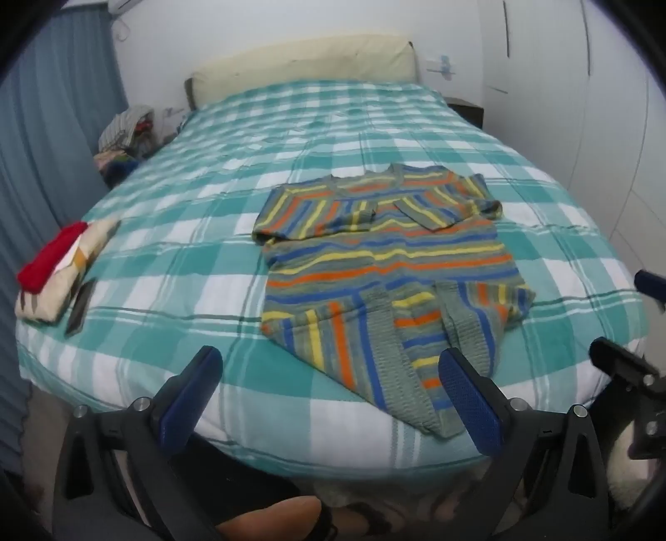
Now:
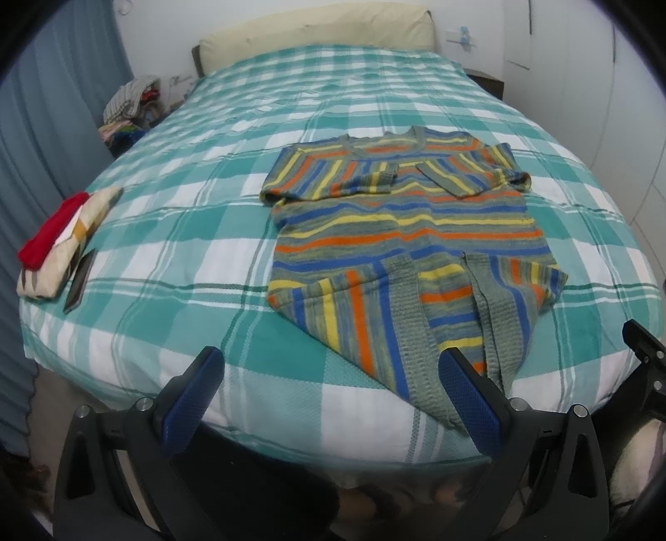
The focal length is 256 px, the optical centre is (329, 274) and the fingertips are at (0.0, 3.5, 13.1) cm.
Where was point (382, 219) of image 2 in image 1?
[361, 256]
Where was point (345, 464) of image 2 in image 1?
[334, 472]
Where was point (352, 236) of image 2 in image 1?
[335, 272]
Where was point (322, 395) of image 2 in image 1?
[310, 409]
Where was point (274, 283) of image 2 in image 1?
[266, 314]
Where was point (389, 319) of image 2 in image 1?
[367, 342]
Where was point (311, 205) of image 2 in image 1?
[298, 244]
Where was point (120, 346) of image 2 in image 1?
[126, 369]
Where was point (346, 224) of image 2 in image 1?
[329, 261]
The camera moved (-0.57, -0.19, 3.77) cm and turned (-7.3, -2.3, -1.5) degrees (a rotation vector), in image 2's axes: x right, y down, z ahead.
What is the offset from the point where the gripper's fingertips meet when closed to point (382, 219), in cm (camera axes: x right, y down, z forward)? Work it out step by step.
Same point in image 1: (361, 256)
Lens distortion: small
With the camera's turn undone = (361, 256) rotated by (7.3, 2.3, 1.5) degrees = (373, 224)
Disparity in x = 373 - 382 = -9 px, too small to triangulate
Estimated depth ~ 28.1 cm
Right of the camera ~ 6.0 cm
Down from the camera ~ -6.1 cm
From the fingertips = (right, down, depth) - fingertips = (6.0, -6.1, 28.1) - (0.0, 3.5, 13.1) = (6.0, -9.6, 15.0) cm
Would the fingertips close on that exact spot? no
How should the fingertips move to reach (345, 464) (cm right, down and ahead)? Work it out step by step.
Same point in image 1: (334, 472)
Lens distortion: too large to triangulate
Estimated depth ~ 18.2 cm
Right of the camera ~ 1.4 cm
Down from the camera ~ 17.0 cm
From the fingertips = (right, down, depth) - fingertips = (1.4, 17.0, 18.2) - (0.0, 3.5, 13.1) = (1.4, 13.5, 5.1) cm
Would the fingertips close on that exact spot? no
